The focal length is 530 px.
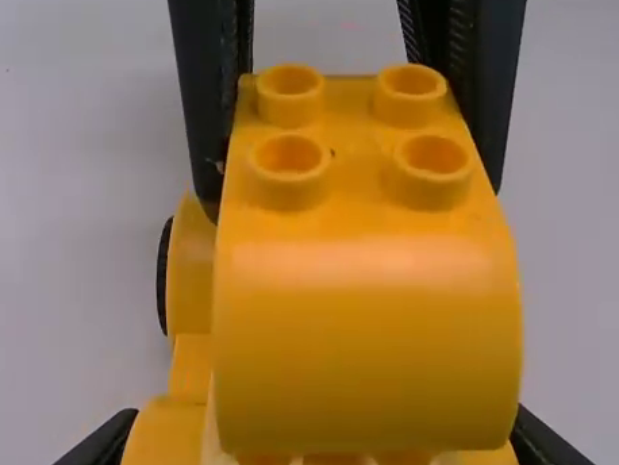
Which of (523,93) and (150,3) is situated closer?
(523,93)

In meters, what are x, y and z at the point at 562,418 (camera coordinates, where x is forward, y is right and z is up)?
(0.112, 0.055, -0.040)

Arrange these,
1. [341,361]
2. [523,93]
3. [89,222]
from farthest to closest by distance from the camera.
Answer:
[523,93]
[89,222]
[341,361]

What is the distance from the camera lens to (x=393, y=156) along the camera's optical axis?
0.06m

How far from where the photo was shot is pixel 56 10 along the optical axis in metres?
0.22

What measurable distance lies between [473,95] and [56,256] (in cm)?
10.7

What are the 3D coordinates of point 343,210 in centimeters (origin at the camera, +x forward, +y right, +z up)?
(6.1, 0.4, 0.3)

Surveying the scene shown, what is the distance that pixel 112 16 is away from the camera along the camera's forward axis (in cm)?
22.0

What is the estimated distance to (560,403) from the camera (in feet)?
0.37

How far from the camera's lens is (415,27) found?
11.6 centimetres

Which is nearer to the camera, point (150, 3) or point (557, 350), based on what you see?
point (557, 350)

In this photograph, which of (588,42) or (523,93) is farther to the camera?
(588,42)

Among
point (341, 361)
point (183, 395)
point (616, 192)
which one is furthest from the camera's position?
point (616, 192)

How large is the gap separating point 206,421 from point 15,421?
0.06 metres

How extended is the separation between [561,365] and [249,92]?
0.309 feet

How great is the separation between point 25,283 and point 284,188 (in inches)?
3.78

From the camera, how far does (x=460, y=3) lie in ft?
0.27

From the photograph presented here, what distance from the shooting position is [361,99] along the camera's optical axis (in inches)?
3.17

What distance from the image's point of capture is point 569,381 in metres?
0.12

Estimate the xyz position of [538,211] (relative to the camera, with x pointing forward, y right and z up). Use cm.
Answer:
(15.6, 6.8, 0.6)

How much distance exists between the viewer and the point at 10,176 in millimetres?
151

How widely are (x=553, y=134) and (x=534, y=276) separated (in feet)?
0.23

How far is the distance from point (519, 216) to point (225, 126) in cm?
10.8
